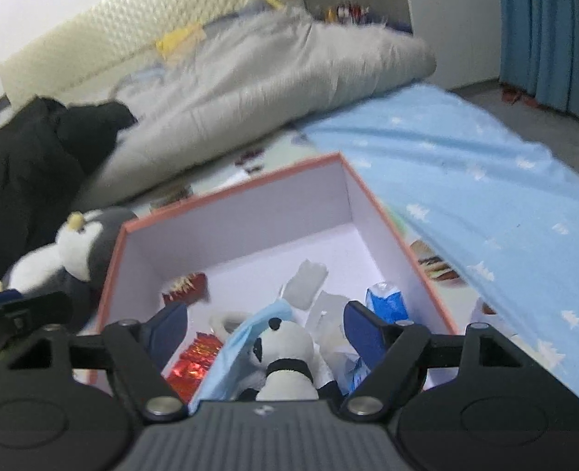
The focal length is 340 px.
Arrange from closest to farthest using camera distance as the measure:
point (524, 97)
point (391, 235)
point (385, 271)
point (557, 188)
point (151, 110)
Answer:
point (391, 235)
point (385, 271)
point (557, 188)
point (151, 110)
point (524, 97)

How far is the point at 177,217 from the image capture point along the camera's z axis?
0.426m

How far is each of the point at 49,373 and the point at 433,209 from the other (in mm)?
487

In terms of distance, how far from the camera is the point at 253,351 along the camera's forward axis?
31.7 centimetres

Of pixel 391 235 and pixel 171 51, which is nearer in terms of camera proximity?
pixel 391 235

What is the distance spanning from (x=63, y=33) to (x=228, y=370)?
1969 millimetres

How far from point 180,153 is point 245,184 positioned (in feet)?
0.900

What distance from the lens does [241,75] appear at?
811 mm

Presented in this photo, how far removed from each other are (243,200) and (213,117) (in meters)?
0.285

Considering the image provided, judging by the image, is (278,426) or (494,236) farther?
(494,236)

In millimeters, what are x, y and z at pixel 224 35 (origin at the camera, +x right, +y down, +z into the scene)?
(-238, -765, 1137)

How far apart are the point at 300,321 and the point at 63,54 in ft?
6.336

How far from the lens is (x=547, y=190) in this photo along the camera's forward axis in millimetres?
430

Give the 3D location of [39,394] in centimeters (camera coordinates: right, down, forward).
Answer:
(-4.8, 3.2, 4.9)

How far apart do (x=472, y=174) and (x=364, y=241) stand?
0.224 metres

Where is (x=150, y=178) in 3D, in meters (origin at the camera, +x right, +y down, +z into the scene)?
(-0.274, -0.113, 0.635)

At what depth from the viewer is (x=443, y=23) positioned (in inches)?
56.87

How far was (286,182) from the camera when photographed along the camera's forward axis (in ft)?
1.399

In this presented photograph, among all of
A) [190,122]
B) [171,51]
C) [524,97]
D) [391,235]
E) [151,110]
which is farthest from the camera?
[524,97]

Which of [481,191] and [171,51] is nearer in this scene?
[481,191]

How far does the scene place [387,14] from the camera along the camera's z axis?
5.108 ft

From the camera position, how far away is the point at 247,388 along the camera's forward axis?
0.310 meters

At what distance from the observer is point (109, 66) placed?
1519mm
